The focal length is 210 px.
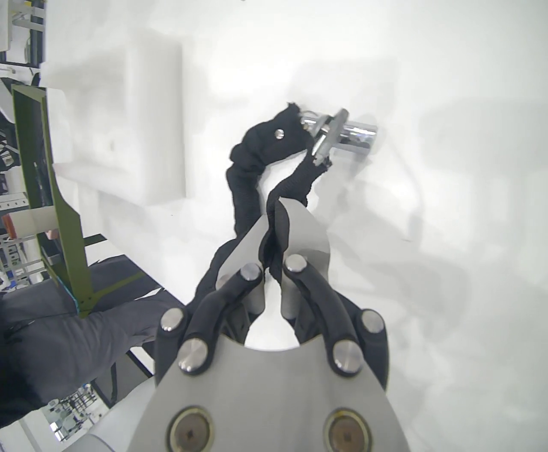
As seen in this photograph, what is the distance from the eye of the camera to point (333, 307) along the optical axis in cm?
6.9

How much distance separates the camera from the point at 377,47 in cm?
12.0

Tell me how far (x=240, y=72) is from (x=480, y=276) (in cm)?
23.0

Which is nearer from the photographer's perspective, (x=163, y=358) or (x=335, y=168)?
(x=163, y=358)

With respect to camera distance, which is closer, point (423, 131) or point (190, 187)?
point (423, 131)

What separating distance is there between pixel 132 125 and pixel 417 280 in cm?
26.8

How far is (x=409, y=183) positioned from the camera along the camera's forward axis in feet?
0.434

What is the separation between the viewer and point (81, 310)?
66.3 centimetres

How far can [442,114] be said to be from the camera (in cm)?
11.5

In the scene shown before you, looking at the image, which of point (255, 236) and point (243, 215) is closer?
point (255, 236)

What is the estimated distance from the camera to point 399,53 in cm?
11.6

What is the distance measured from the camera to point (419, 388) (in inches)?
6.43

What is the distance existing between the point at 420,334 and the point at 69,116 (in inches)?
20.20

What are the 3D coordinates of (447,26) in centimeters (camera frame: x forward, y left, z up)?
(10.2, -9.7, 10.6)

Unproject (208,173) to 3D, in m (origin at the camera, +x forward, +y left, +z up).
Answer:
(0.213, 0.068, 0.046)

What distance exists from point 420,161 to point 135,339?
43.62 inches

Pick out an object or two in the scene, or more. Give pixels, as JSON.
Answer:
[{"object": "chain", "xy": [295, 184]}, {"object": "foam block", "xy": [125, 124]}]

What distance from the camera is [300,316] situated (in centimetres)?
8.2
